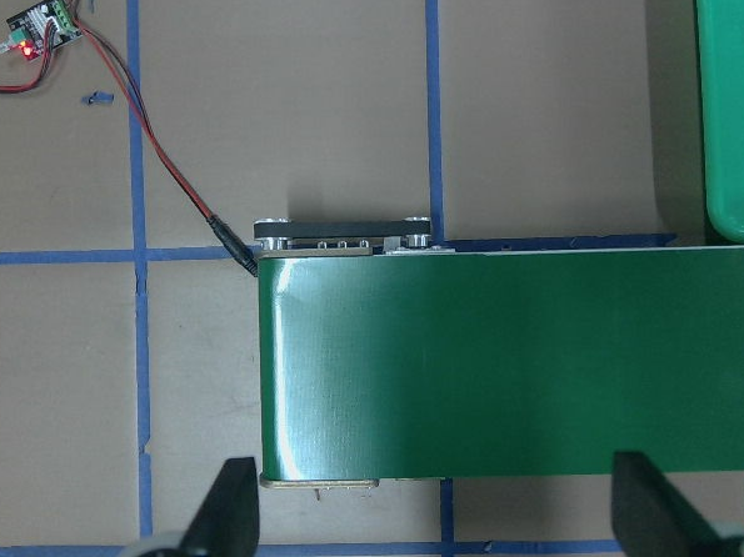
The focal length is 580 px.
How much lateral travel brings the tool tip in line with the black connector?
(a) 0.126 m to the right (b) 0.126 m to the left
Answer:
b
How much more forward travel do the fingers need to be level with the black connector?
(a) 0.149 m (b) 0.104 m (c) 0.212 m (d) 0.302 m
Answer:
d
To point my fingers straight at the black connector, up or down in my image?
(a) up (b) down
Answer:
a
